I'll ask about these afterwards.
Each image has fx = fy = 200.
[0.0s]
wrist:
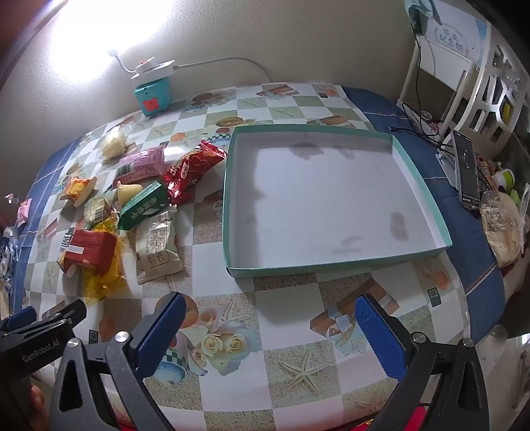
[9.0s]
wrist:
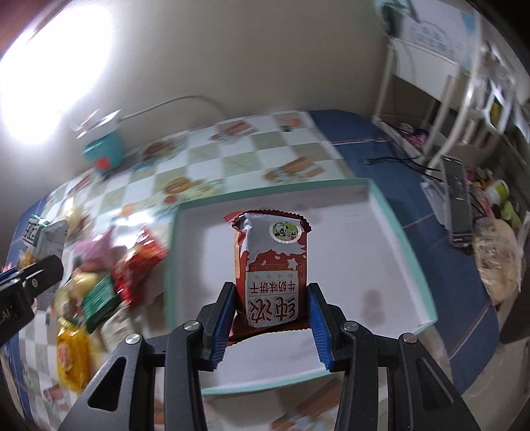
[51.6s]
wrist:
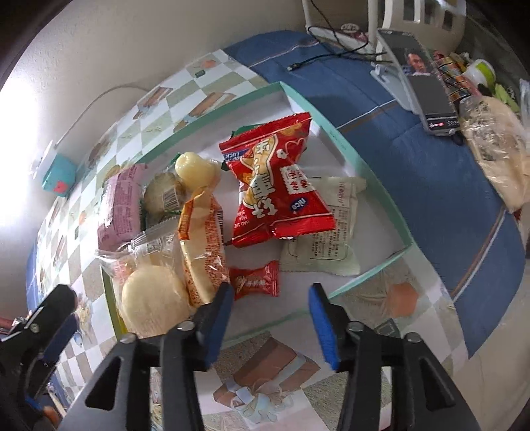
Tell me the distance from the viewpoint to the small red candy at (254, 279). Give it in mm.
161mm.
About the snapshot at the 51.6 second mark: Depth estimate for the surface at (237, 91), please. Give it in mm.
Somewhere near 250mm.
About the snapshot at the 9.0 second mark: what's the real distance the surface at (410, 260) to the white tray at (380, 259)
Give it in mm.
Around 43mm.
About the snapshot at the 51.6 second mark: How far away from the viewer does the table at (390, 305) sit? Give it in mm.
Around 141mm.
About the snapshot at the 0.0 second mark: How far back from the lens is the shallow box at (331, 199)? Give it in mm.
Looks like 257mm.
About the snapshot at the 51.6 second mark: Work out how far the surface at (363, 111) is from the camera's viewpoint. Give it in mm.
About 199mm.
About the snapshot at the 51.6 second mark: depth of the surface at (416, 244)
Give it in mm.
Roughly 151mm.
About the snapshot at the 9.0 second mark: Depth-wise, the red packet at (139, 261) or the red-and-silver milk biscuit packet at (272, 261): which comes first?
The red-and-silver milk biscuit packet is closer to the camera.
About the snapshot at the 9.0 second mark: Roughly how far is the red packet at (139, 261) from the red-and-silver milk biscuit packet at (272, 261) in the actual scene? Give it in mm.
~175mm
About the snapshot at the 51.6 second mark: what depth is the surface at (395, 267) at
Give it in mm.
Close to 150mm.
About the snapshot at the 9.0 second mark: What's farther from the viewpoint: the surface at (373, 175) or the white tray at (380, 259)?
The surface at (373, 175), it's more distant.
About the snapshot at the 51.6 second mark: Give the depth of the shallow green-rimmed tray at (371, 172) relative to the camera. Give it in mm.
It's 146mm away.
